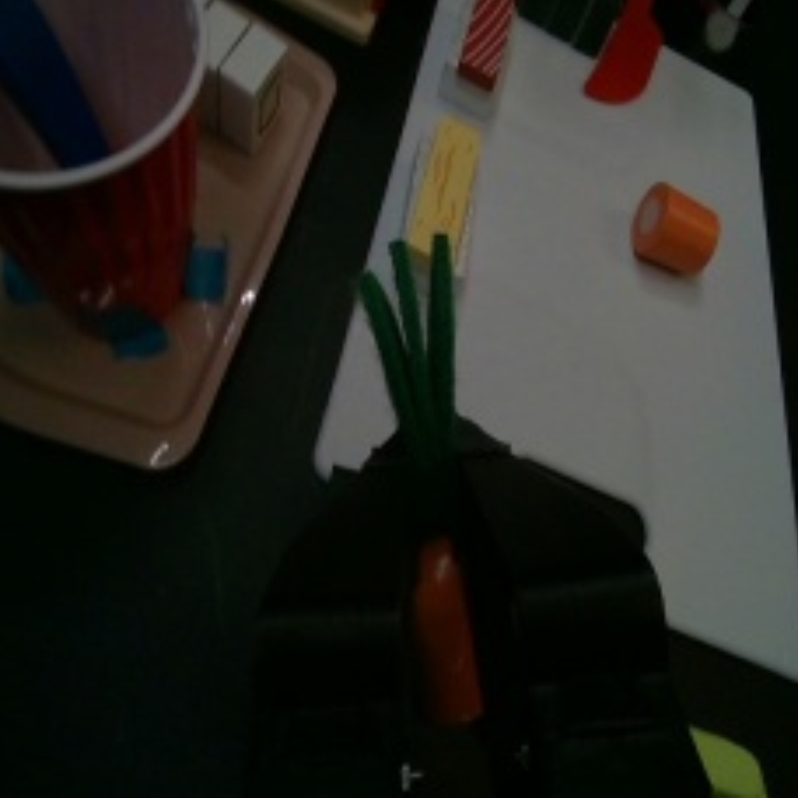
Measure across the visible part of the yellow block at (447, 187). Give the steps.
Real size ≈ 2.7 cm
Endpoints: (420, 182), (471, 192)
Size in the image = √((471 - 420)² + (192 - 182)²) = 52 px
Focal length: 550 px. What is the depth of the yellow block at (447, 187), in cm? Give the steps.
Depth = focal length · real size / size in the image = 550 · 2.7 / 52 = 28.6 cm
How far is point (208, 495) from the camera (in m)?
0.241
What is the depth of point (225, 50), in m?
0.273
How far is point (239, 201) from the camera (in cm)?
28.8
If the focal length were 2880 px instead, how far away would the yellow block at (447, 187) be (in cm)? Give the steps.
Depth = focal length · real size / size in the image = 2880 · 2.7 / 52 = 149.5 cm
